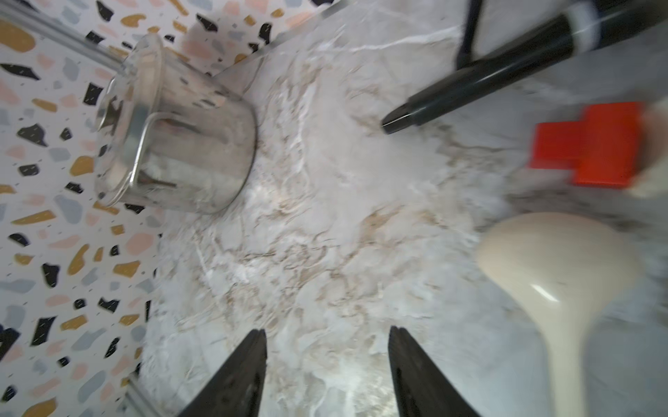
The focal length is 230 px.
The gap from the gripper tips to the spoon is around 16.8 cm.
